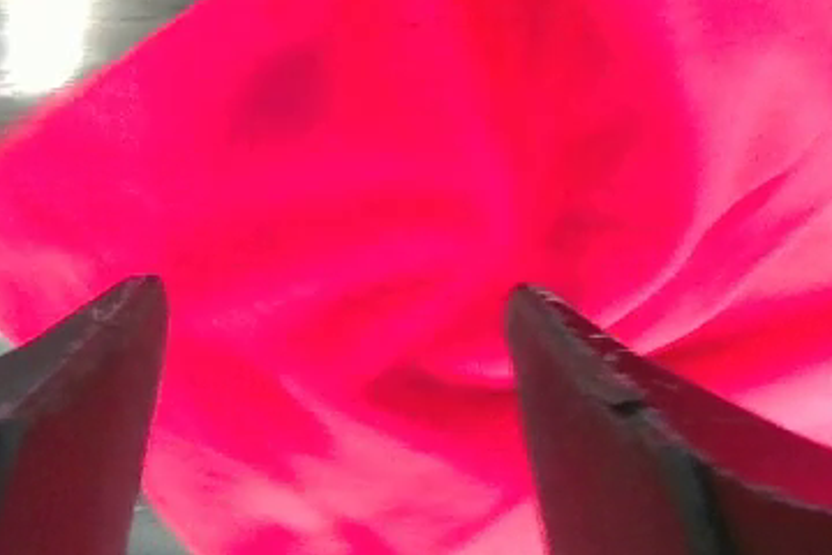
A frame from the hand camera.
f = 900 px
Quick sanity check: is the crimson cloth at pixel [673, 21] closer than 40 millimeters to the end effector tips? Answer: No
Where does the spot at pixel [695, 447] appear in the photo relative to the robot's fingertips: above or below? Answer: Below
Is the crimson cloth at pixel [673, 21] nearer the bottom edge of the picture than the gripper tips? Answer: No
